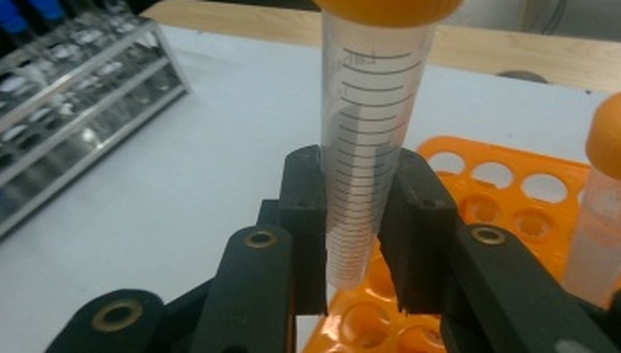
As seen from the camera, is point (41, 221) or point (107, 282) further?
point (41, 221)

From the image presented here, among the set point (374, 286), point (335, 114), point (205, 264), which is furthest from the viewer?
point (205, 264)

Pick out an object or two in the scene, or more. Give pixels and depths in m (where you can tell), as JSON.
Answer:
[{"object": "clear orange-capped tube", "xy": [365, 148]}, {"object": "orange rack", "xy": [481, 161], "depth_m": 0.187}]

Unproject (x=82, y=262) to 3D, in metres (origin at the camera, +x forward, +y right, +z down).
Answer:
(0.263, -0.153, 0.058)

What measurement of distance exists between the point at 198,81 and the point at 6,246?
21.0cm

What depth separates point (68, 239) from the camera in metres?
0.281

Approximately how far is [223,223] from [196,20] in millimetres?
390

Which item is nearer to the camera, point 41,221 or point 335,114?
point 335,114

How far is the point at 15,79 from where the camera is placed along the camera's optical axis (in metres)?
0.304

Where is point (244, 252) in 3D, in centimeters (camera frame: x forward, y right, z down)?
(7.0, -1.2, 1.4)

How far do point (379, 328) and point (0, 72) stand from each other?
35.3 cm

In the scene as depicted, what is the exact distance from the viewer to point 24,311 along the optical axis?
247 millimetres

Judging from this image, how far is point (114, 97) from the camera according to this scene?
1.066 ft

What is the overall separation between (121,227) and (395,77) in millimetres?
267

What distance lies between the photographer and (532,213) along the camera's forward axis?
0.531ft

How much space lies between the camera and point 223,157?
30.4 centimetres

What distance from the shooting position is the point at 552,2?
1346 millimetres

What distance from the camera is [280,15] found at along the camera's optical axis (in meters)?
0.501
